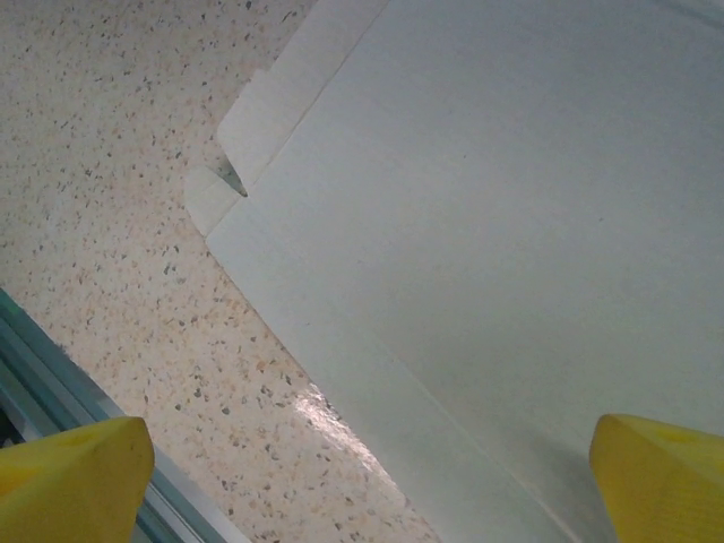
> Camera distance of the paper box at (509,226)?
[A] 6.4 cm
[B] 28.9 cm
[C] 61.8 cm
[D] 13.6 cm
[D] 13.6 cm
> Of point (34,475) and the rail at (45,373), which sits deeper in the scene?
[A] point (34,475)
[B] the rail at (45,373)
[B] the rail at (45,373)
> 11 cm: is point (240,263) farther than that from the camera?
[A] Yes
[B] No
[A] Yes
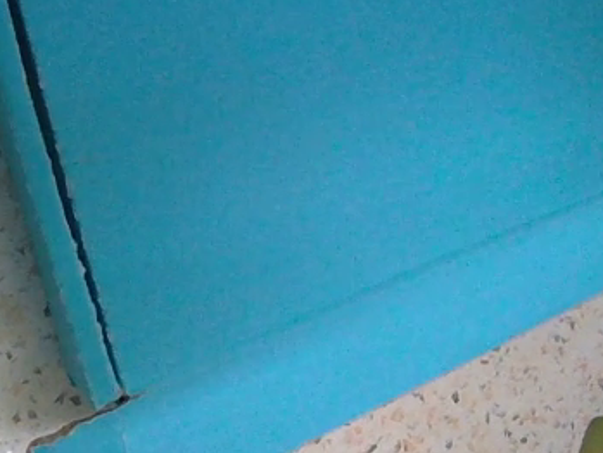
> Camera distance of point (576,400)?
[A] 24.4 cm
[B] 14.6 cm
[A] 24.4 cm
> Of point (220,272) and point (403,97), which sits deeper in the scene?
[A] point (220,272)
[B] point (403,97)
[B] point (403,97)
> 12 cm: is the box at (336,83) farther than that from the camera?
[A] No
[B] Yes
[B] Yes
